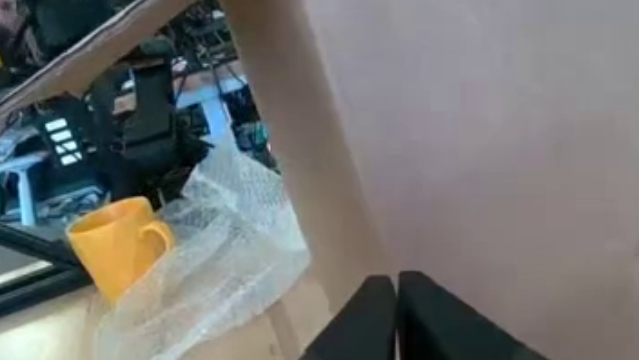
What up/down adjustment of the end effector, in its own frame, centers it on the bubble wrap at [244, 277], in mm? down by 194 millimetres
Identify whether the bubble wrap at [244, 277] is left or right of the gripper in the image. left
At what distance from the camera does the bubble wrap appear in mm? 541 millimetres
